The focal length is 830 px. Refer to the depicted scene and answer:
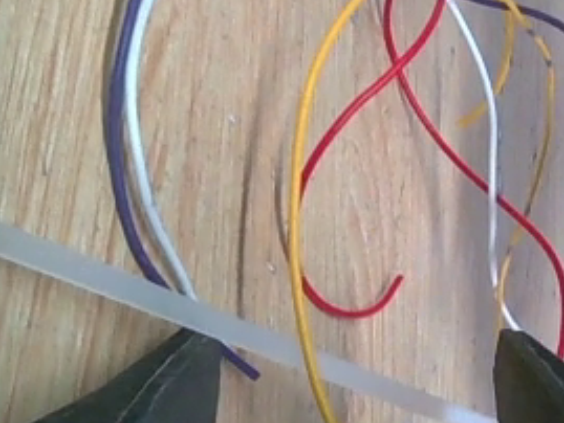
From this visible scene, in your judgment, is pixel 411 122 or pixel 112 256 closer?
pixel 112 256

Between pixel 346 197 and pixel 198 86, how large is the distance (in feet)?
0.19

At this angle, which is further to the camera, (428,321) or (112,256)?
(428,321)

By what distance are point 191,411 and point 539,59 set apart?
10.07 inches

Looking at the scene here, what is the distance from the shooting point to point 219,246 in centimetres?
16.5

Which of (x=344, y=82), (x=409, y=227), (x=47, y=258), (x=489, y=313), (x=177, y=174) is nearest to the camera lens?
(x=47, y=258)

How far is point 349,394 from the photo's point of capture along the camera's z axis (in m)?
0.20

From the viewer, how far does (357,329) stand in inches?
8.07

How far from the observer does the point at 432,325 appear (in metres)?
0.24

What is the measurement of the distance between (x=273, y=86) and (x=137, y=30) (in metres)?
0.04

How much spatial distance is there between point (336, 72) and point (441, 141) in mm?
56

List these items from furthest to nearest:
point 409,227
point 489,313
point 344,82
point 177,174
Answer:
point 489,313 > point 409,227 > point 344,82 > point 177,174

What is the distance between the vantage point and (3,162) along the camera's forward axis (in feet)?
0.42

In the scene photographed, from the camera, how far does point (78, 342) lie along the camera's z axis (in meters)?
0.14

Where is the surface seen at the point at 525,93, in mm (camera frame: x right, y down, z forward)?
(95, -46, 316)

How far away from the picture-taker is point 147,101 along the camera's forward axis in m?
0.15

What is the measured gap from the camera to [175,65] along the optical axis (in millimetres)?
158

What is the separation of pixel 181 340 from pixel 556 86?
0.26m

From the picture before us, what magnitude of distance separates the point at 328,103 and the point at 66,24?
0.252ft

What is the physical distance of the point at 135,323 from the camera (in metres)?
0.15

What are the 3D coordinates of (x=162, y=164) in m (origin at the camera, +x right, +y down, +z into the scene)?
(-0.021, -0.008, 0.154)

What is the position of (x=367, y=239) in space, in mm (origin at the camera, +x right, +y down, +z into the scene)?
(22, 7, 212)

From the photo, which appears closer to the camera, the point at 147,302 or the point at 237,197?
the point at 147,302
